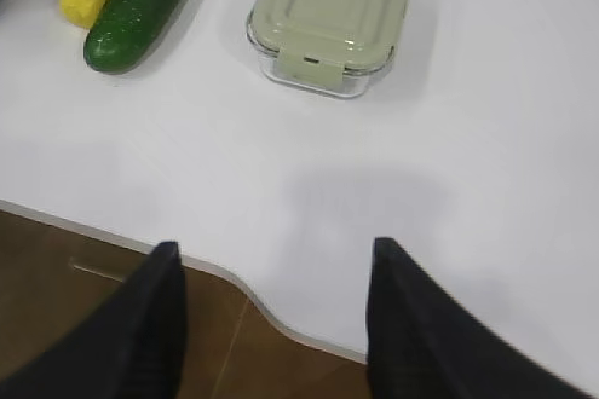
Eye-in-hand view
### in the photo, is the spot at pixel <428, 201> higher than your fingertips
Yes.

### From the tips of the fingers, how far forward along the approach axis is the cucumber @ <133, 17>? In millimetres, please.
350 mm.

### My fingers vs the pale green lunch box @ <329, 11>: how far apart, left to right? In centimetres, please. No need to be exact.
5 cm to the right.

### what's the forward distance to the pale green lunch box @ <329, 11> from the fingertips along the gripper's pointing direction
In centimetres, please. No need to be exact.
34 cm.

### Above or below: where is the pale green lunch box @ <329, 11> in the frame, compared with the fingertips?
Above.

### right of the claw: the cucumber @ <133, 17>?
No.

